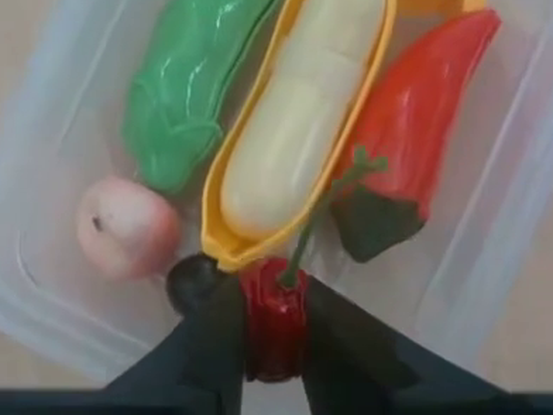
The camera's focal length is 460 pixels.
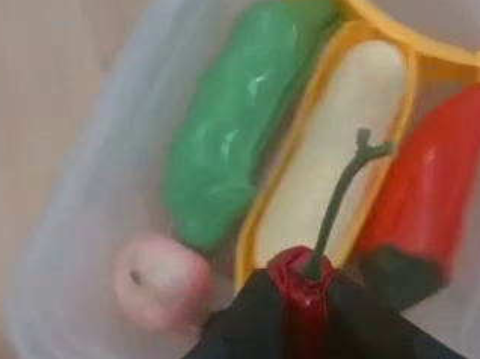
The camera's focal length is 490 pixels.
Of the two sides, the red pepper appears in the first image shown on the right.
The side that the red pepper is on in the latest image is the right.
